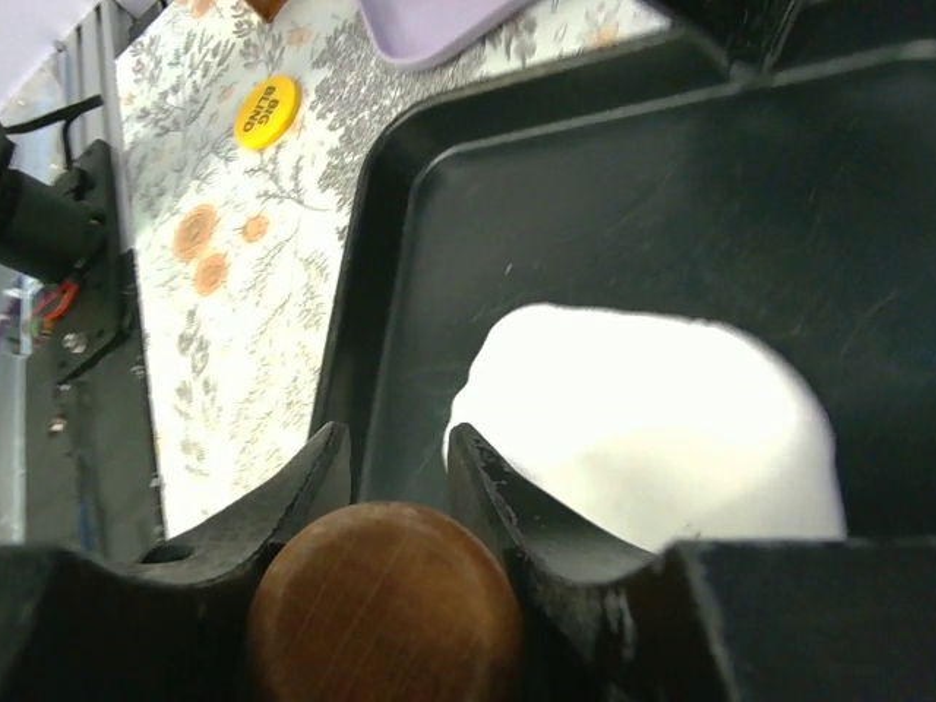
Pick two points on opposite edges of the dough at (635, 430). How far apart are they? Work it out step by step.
Actual size ≈ 12.7 cm
Edges: (453, 409), (832, 453)
Apparent size = √((832 - 453)² + (453 - 409)²) = 382 px
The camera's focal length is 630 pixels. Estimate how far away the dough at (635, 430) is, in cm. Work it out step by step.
Depth = focal length · actual size / apparent size = 630 · 12.7 / 382 = 20.9 cm
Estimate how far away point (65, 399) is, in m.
0.41
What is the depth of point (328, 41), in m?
0.39
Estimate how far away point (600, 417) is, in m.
0.22
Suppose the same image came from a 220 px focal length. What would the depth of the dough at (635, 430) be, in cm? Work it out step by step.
Depth = focal length · actual size / apparent size = 220 · 12.7 / 382 = 7.3 cm
